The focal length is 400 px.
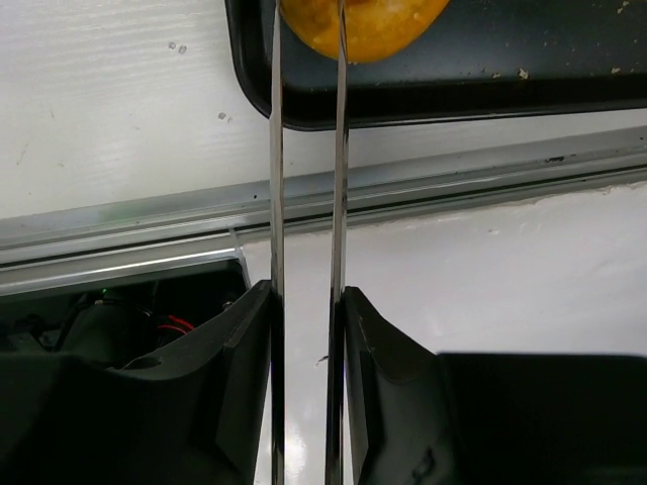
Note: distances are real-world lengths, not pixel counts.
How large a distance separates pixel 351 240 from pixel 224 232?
0.303ft

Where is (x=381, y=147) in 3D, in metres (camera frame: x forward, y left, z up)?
(0.258, -0.038, 0.064)

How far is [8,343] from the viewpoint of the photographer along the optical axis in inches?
11.43

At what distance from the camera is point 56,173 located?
0.232 meters

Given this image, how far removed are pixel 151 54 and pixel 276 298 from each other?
15.4 cm

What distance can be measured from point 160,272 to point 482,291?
268 millimetres

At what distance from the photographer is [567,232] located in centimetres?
32.4

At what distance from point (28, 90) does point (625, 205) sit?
41.3cm

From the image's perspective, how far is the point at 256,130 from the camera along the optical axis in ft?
0.779

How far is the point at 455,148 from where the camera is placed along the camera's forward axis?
0.267 meters

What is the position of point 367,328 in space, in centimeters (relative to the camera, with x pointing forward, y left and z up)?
(9.7, -1.1, -2.0)

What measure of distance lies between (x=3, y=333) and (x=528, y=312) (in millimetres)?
443

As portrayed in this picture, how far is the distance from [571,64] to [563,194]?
0.096 metres

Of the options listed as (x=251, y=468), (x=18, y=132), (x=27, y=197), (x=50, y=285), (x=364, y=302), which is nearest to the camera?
(x=251, y=468)

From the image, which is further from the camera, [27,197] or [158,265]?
[158,265]

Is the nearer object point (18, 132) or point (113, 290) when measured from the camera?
point (18, 132)

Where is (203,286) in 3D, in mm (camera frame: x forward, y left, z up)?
(295, 89, -30)

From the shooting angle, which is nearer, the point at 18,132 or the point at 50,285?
the point at 18,132

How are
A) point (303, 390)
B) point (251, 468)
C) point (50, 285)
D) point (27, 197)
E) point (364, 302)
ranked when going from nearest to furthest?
point (251, 468) < point (364, 302) < point (27, 197) < point (50, 285) < point (303, 390)

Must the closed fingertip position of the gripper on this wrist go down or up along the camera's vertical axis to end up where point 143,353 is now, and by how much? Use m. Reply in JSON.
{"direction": "down", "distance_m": 0.055}

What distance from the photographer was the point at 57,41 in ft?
0.635

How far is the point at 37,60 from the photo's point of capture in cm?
19.7

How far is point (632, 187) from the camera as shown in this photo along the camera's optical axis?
0.305 metres

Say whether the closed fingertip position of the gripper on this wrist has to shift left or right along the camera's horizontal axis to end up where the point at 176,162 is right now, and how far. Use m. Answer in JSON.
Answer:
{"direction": "left", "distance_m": 0.084}

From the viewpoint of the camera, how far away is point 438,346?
0.394 m

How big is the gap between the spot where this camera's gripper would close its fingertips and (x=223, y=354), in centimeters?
7.1

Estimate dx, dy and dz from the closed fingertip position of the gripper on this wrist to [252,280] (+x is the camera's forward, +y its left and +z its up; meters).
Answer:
(0.147, 0.047, -0.009)
